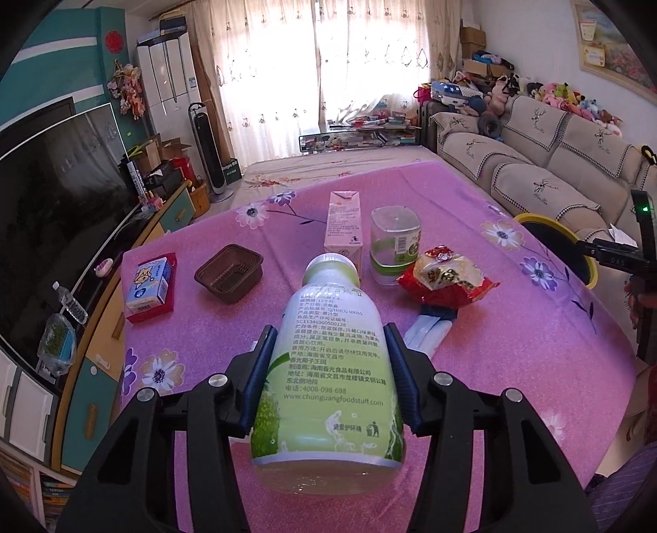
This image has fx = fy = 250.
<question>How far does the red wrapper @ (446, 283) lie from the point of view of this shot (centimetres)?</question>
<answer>20.4 cm.</answer>
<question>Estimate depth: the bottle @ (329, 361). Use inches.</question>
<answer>3.4 in.</answer>
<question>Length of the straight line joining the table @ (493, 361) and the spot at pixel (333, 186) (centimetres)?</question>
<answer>35.0 cm.</answer>
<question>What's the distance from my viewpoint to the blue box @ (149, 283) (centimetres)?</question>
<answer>26.5 cm.</answer>
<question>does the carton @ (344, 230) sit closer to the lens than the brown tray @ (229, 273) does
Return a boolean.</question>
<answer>True</answer>
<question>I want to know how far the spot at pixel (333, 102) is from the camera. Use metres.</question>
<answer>2.327 m.</answer>
